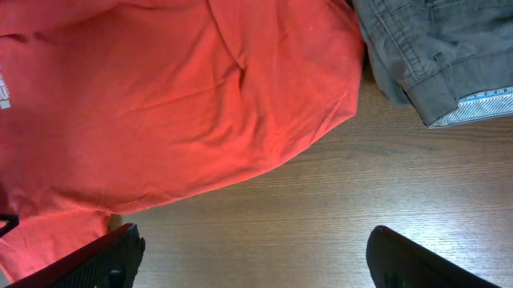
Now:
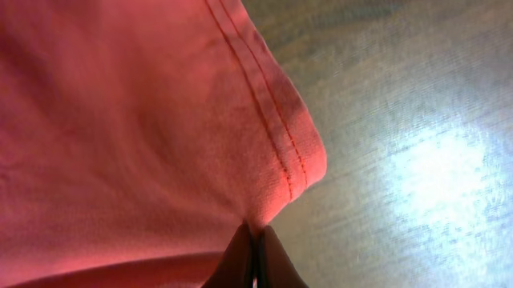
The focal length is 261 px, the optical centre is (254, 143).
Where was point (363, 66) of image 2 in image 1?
[371, 172]
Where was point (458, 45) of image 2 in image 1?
[415, 179]
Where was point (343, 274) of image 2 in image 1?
[326, 269]
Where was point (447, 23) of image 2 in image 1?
[413, 168]
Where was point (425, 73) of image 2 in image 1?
[397, 185]
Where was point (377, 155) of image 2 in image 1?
[363, 214]
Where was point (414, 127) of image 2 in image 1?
[385, 208]
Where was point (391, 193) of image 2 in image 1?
[364, 236]
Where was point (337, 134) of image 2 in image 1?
[348, 197]
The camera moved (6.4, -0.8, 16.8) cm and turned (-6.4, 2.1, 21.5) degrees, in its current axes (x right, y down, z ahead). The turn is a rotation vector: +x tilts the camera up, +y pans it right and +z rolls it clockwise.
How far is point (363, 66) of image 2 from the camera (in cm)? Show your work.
Same point in image 1: (371, 172)
Lens distortion: small
With the camera's turn undone = (371, 172) rotated by (6.4, -2.1, -21.5) degrees = (357, 101)
Disparity in y = 101 - 66 = 35 px
Pixels from centre = 101 - 143 = -42 px
Depth = (focal length * move down - pixels from centre * move ahead) / disparity = (261 * (-0.8) - (-42) * 16.8) / 35 = (-208.8 - (-705.6)) / 35 = 496.8 / 35 = 14.2 cm
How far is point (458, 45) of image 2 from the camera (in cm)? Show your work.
Same point in image 1: (415, 179)
Lens distortion: small
With the camera's turn undone = (415, 179) rotated by (6.4, -2.1, -21.5) degrees = (399, 91)
Disparity in x = 399 - 458 = -59 px
Pixels from centre = 399 - 254 = 145 px
Depth = (focal length * move right - pixels from centre * move ahead) / disparity = (261 * 6.4 - 145 * 16.8) / (-59) = (1670.4 - 2436) / (-59) = -765.6 / (-59) = 13.0 cm
